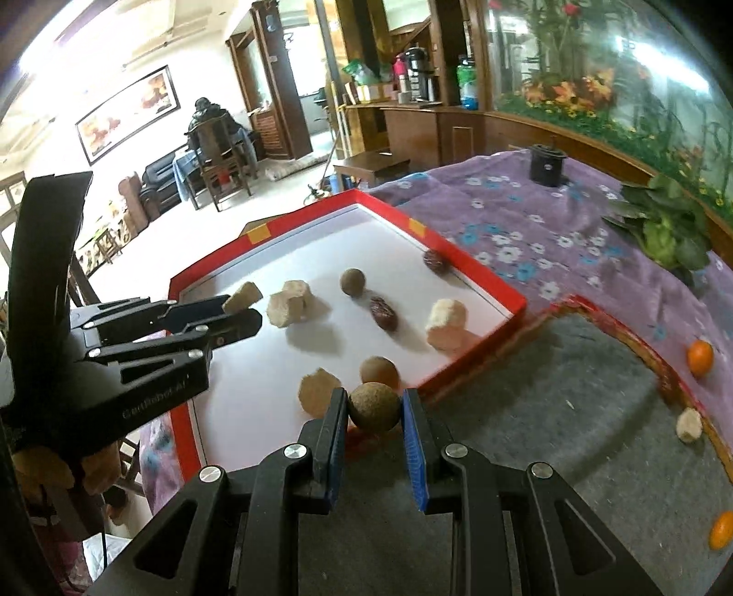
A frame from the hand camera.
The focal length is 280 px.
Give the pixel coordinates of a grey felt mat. <549, 412>
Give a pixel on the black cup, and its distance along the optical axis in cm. <547, 165>, 33.4 centimeters
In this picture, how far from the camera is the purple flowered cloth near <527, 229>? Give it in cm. 28.2 centimeters.
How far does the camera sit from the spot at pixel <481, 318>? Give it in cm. 20.9 centimeters.
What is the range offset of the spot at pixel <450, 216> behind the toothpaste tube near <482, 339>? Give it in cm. Not visible.
